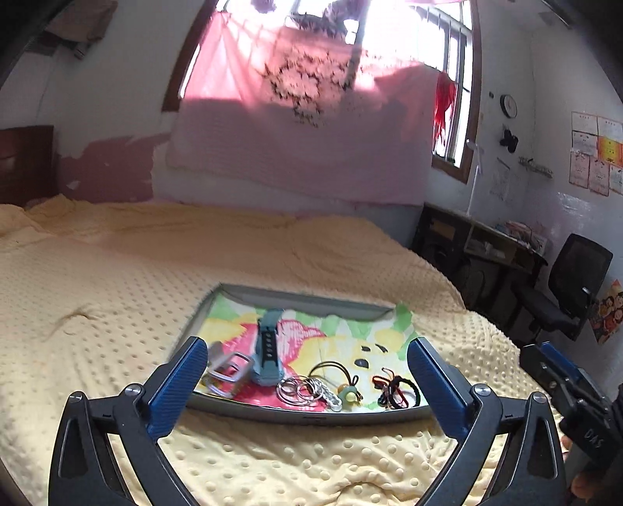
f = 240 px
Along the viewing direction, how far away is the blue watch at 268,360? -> 10.1 in
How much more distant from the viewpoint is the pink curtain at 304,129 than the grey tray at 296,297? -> 21.3 in
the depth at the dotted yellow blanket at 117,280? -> 14.2 in
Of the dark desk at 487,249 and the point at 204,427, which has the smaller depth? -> the point at 204,427
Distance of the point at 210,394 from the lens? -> 8.4 in
